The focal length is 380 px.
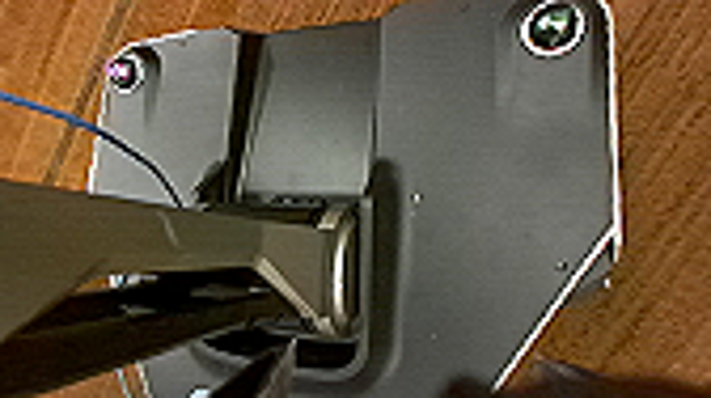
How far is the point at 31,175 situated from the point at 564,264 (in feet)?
4.091

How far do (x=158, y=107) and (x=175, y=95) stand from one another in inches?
1.22

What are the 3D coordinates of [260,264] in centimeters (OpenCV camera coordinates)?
(-6.0, 4.2, 24.6)

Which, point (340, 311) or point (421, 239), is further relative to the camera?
point (421, 239)

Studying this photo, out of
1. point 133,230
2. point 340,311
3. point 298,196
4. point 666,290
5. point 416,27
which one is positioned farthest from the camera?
point 666,290

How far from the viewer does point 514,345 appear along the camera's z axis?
1.179ft

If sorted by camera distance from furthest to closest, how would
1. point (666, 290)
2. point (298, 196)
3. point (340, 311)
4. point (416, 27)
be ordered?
point (666, 290), point (298, 196), point (416, 27), point (340, 311)

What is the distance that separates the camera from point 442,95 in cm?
40.2

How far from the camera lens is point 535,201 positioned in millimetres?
369

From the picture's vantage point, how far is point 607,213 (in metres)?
0.351

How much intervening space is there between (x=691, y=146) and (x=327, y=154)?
1.681ft

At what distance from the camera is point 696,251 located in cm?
52.9

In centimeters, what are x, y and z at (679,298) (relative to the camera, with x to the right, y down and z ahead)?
(46.1, 14.2, 54.2)

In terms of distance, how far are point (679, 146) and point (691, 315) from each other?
23.8cm

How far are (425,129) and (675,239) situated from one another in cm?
42.9

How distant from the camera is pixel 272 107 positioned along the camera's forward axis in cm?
50.3

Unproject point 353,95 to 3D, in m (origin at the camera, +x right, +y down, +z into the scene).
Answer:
(-0.001, -0.125, 0.462)

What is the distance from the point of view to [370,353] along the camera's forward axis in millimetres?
383

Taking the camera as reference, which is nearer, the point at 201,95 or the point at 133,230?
the point at 133,230

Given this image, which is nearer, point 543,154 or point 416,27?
point 543,154

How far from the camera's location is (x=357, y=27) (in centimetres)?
47.6

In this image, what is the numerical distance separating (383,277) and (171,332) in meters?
0.225

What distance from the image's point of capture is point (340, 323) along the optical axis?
1.091 feet
